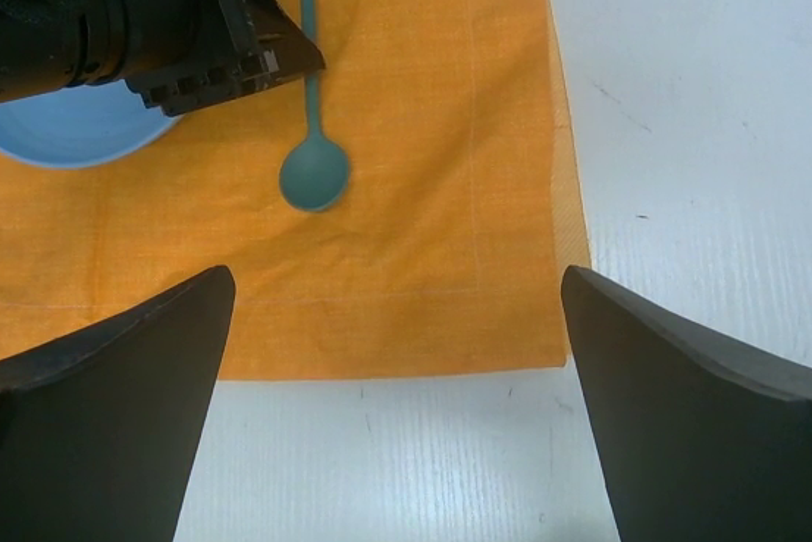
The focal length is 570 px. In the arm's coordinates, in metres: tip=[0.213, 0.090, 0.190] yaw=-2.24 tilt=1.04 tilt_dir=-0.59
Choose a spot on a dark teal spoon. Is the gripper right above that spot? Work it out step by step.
Dark teal spoon: pixel (314, 171)
Going straight down, the gripper lands at: (442, 285)
Offset right in the image: about -0.074 m
Offset up in the image: about 0.068 m
Image right, in the arm's axes = (cos(yaw), sin(yaw)) = (cos(-2.24), sin(-2.24)) = (-0.620, -0.784)
Image up, in the arm's axes = (-sin(yaw), cos(yaw)) = (0.784, -0.620)
Move = offset right * image right + offset up * image up = -0.074 * (-0.620, -0.784) + 0.068 * (0.784, -0.620) = (0.099, 0.016) m
Target = tip + move = (0.213, 0.090) + (0.099, 0.016) = (0.312, 0.106) m
Distance to move = sqrt(0.099^2 + 0.016^2) = 0.100 m
Lined up (within 0.02 m)? 0.100 >= 0.02, so no
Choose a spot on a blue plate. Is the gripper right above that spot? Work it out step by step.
Blue plate: pixel (80, 127)
Going straight down, the gripper lands at: (442, 285)
Offset right in the image: about -0.230 m
Offset up in the image: about 0.102 m
Image right, in the arm's axes = (cos(yaw), sin(yaw)) = (cos(-2.24), sin(-2.24)) = (-0.620, -0.784)
Image up, in the arm's axes = (-sin(yaw), cos(yaw)) = (0.784, -0.620)
Move = offset right * image right + offset up * image up = -0.230 * (-0.620, -0.784) + 0.102 * (0.784, -0.620) = (0.223, 0.117) m
Target = tip + move = (0.213, 0.090) + (0.223, 0.117) = (0.436, 0.207) m
Distance to move = sqrt(0.223^2 + 0.117^2) = 0.252 m
Lined up (within 0.02 m)? 0.252 >= 0.02, so no
